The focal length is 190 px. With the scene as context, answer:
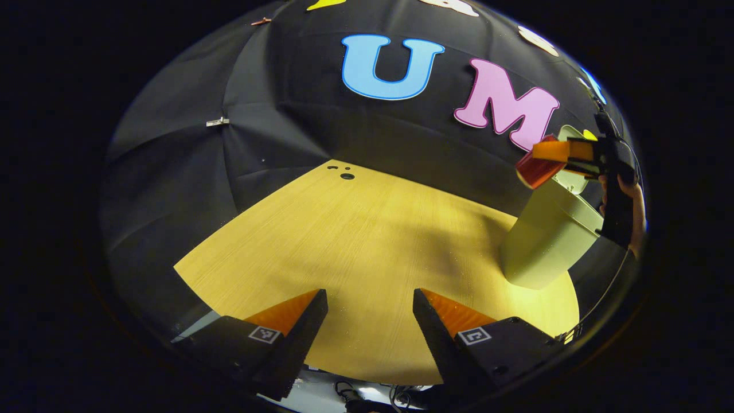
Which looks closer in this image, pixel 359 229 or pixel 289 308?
pixel 289 308

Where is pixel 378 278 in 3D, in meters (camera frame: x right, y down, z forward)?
(0.021, 0.144, 0.325)

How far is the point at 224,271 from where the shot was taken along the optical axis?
25.1 cm

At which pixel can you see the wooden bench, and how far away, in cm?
[355, 241], 40.1 cm

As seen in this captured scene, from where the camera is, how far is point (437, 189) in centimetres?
73.2

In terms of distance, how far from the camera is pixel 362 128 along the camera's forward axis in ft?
1.96

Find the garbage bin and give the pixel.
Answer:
(545, 241)

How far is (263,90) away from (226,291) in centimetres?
77.4

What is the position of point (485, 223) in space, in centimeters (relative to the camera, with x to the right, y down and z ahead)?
(42.5, 5.2, 56.3)

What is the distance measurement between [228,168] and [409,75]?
75.6cm

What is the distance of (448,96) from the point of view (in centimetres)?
42.3

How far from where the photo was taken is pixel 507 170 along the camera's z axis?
1.642ft

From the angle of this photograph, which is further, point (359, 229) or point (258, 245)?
point (359, 229)

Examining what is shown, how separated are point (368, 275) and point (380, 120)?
1.781ft

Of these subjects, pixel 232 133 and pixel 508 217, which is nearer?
pixel 232 133

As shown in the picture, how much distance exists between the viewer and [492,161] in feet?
1.67

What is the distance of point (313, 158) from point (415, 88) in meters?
0.51

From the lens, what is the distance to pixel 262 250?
1.055 feet

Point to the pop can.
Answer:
[535, 169]

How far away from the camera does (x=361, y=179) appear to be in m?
0.68
